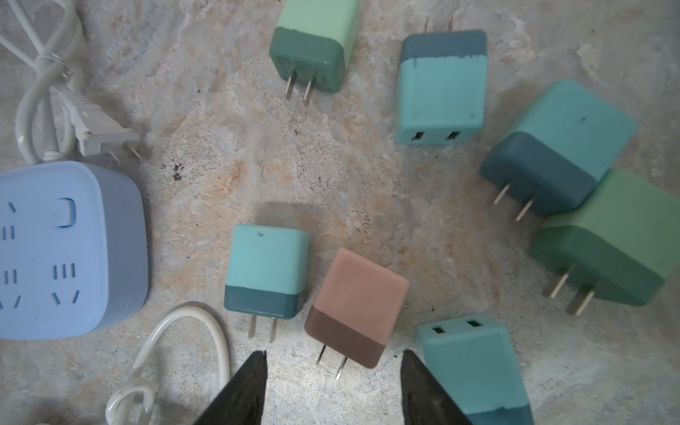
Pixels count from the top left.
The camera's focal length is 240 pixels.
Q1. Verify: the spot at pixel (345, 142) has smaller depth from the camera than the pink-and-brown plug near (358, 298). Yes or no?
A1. no

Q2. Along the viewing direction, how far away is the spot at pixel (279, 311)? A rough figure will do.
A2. Roughly 12 centimetres from the viewpoint.

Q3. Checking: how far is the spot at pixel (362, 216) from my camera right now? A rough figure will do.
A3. Estimated at 15 centimetres.

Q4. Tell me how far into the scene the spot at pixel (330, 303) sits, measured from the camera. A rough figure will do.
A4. Estimated at 12 centimetres.

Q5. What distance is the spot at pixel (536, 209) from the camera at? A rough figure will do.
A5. 13 centimetres.

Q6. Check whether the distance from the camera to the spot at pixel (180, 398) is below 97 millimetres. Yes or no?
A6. no

